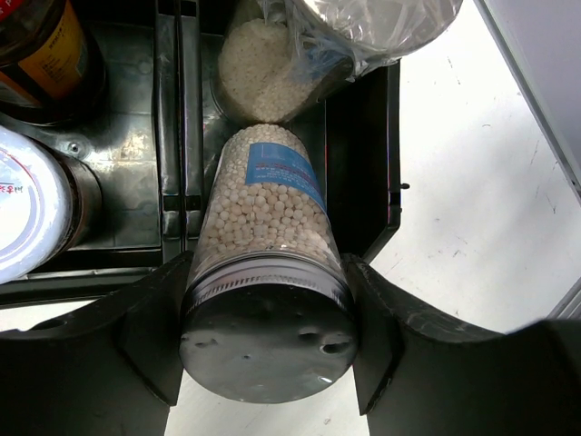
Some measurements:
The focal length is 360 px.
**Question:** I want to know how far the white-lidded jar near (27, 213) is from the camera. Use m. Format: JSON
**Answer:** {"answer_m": 0.132}

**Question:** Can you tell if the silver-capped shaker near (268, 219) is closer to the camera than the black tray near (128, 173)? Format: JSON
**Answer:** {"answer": true}

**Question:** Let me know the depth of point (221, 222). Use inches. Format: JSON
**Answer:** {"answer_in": 4.9}

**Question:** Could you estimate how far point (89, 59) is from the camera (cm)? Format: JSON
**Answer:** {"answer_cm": 17.4}

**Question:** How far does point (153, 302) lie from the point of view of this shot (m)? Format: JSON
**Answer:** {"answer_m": 0.096}

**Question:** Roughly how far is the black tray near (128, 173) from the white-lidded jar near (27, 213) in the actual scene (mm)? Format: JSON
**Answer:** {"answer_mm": 102}

